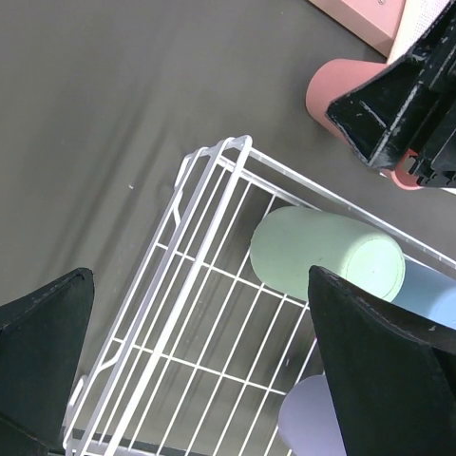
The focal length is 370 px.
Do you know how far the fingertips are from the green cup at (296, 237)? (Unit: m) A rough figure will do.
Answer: 0.14 m.
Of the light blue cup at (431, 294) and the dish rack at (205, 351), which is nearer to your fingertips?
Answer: The light blue cup.
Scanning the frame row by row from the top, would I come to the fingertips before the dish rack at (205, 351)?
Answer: Yes.
